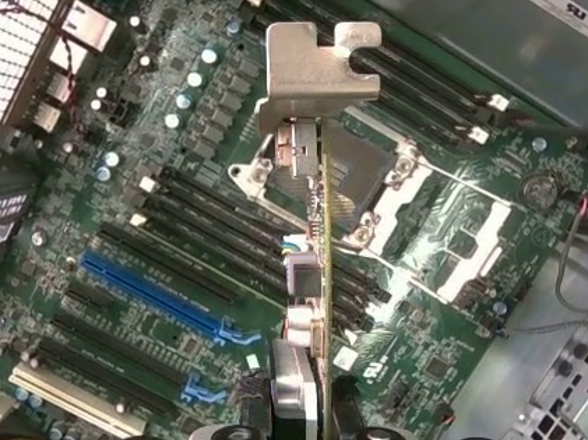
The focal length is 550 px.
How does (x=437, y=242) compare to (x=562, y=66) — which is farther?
(x=437, y=242)

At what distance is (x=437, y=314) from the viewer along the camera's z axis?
341 mm

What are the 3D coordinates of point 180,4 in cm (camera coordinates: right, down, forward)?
(-6.3, -12.0, 30.5)

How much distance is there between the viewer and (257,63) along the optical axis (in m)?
0.31

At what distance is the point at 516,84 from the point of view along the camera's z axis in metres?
0.32

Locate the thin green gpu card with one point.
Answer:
(303, 268)

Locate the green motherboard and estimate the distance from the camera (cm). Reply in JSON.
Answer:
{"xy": [157, 211], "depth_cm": 31.0}

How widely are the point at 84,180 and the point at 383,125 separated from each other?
6.94 inches

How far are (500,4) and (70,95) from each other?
0.21 meters

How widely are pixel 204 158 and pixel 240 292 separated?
8.2 centimetres

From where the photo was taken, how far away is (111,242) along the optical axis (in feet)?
1.04

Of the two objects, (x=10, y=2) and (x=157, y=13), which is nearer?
(x=10, y=2)

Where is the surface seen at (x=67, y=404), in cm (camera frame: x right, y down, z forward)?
(-13.6, 11.1, 31.9)

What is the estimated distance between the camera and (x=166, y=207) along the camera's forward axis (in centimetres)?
31.2

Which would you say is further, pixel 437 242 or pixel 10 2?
pixel 437 242

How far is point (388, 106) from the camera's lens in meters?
0.32

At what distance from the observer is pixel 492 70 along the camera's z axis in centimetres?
31.4

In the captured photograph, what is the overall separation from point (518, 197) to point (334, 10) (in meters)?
0.15

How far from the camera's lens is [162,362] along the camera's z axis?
332 mm
